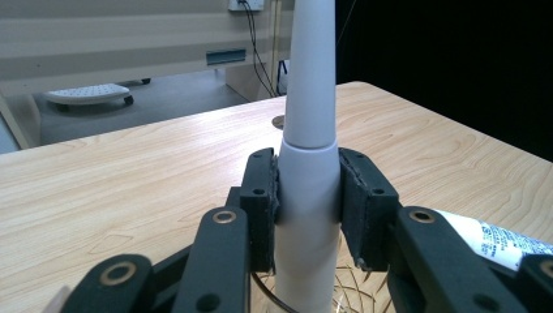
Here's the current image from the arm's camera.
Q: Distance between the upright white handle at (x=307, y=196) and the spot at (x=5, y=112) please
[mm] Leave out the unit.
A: 1339
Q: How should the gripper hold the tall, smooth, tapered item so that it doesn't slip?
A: Squeeze both sides firmly but gently
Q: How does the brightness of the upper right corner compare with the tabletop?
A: The upper right corner is almost black, while the tabletop is brightly lit.
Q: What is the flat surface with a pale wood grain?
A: A tabletop
